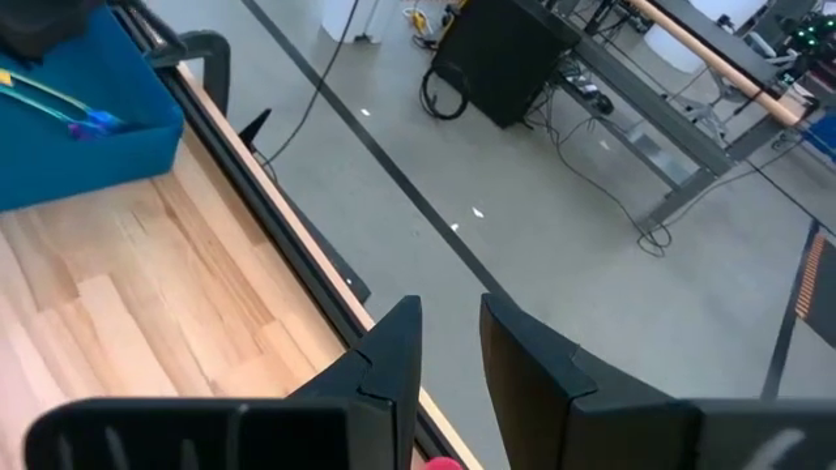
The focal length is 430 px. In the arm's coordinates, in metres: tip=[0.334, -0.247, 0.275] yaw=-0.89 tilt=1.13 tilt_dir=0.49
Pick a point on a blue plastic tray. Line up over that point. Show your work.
Blue plastic tray: pixel (56, 167)
Spot straight below the gripper: below the picture
Gap right in the picture ~ -0.231 m
Gap up in the picture ~ 0.208 m
Picture right, in the arm's axes = (cos(yaw), sin(yaw)) = (cos(-0.89), sin(-0.89)) = (0.629, -0.777)
Picture up, in the arm's axes = (-sin(yaw), cos(yaw)) = (0.777, 0.629)
Move = gap right * picture right + gap up * picture up = -0.231 * (0.629, -0.777) + 0.208 * (0.777, 0.629) = (0.016, 0.310) m
Goal = tip + move = (0.334, -0.247) + (0.016, 0.310) = (0.350, 0.063) m
Length of the move = sqrt(0.016**2 + 0.310**2) = 0.310 m
Already lined up (within 0.02 m)? 0.310 >= 0.02, so no
